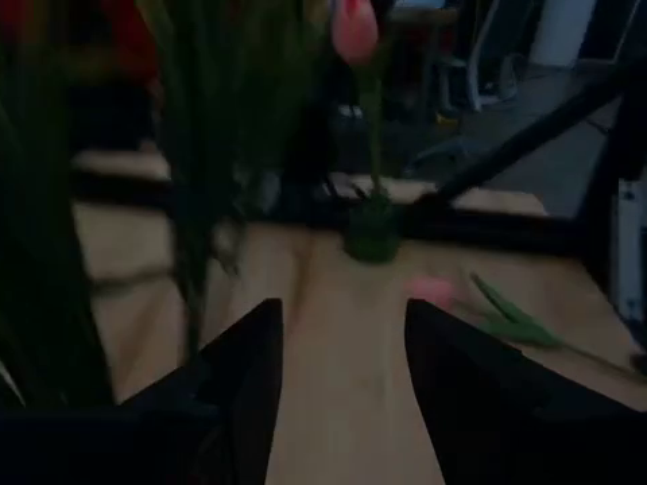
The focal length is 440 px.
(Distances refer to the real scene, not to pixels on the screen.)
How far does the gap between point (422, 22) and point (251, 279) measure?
89.97 inches

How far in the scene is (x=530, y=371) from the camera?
70mm

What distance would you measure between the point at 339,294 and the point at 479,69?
8.685ft

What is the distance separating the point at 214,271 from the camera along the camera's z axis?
0.483 meters

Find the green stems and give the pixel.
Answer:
[196, 202]

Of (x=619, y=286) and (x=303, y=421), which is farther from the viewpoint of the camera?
(x=619, y=286)

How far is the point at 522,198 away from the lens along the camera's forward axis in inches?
26.63

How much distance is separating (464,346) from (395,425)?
11.01 inches

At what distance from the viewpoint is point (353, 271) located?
0.500m

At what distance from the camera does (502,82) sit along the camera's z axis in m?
2.785

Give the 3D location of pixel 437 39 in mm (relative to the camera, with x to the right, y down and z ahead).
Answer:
(666, -1190, 2580)

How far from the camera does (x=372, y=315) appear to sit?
1.432 ft

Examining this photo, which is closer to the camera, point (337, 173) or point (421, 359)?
point (421, 359)

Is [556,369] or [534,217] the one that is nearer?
[556,369]

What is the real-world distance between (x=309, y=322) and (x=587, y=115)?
1.165 ft

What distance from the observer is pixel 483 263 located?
0.532 metres

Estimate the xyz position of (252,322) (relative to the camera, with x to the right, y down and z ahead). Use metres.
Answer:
(-0.015, 0.017, 0.089)

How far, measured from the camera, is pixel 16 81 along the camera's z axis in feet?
0.370
